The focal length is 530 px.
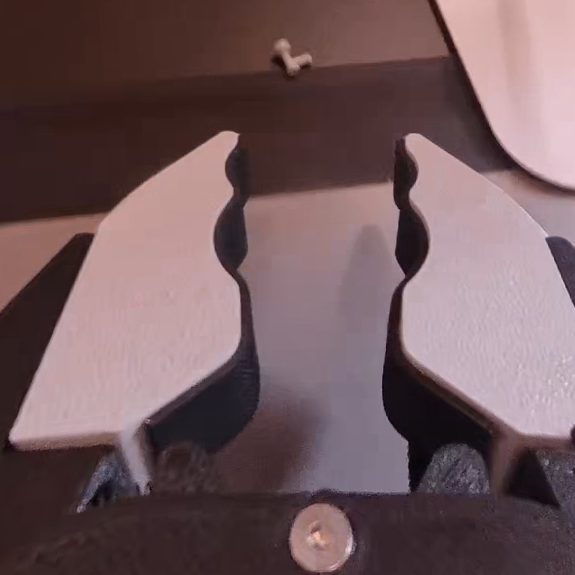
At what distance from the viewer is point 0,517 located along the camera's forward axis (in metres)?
0.063

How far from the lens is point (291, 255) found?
0.164 m

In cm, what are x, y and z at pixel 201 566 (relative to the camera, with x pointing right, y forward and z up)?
(-0.7, 5.5, -2.4)

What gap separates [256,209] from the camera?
166 mm

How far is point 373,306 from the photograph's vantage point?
16.0 cm

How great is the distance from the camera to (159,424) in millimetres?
70

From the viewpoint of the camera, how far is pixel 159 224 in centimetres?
9.7

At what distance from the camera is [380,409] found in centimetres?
15.4

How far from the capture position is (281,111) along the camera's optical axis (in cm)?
17.4

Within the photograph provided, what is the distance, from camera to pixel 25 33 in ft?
0.595
